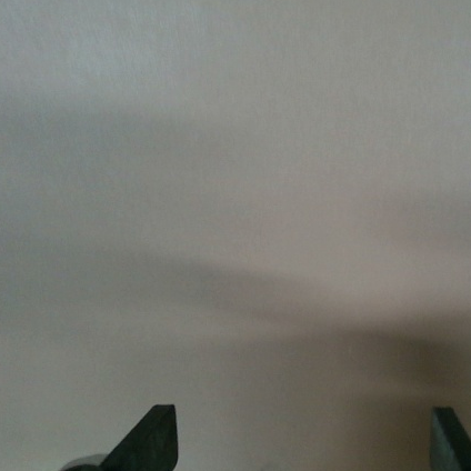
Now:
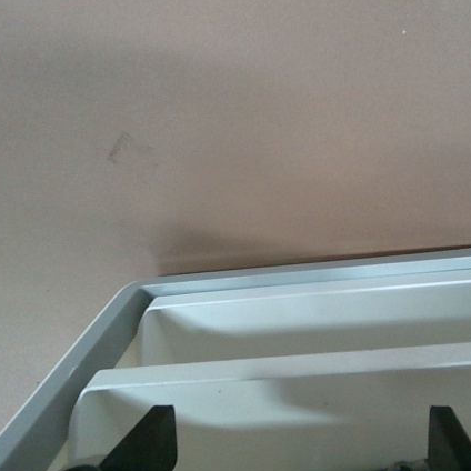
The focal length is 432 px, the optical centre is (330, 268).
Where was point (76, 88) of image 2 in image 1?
[243, 441]
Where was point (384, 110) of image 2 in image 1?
hidden
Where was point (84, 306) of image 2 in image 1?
out of view
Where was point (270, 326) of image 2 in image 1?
out of view
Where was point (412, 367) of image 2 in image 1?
out of view
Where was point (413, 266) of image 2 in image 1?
out of view
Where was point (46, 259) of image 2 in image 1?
out of view
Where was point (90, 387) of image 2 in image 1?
out of view
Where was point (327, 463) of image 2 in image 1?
out of view
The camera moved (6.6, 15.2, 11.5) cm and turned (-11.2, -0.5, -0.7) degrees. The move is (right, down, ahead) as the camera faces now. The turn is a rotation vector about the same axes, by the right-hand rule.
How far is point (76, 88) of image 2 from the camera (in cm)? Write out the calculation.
Match in image 1: (243, 441)
Lens distortion: small
Corrected for the turn = (243, 441) rotated by (11.2, 0.5, 0.7) degrees = (250, 348)
Disparity in y = 348 − 88 = 260 px
Pixels from centre = 348 − 268 = 80 px
Depth = (focal length × move down − pixels from centre × move ahead) / disparity = (432 × 15.2 − 80 × 11.5) / 260 = (6566.4 − 920) / 260 = 5646.4 / 260 = 21.7 cm
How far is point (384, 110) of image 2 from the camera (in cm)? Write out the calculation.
Match in image 1: hidden, so can't triangulate
Depth ≈ 21.3 cm
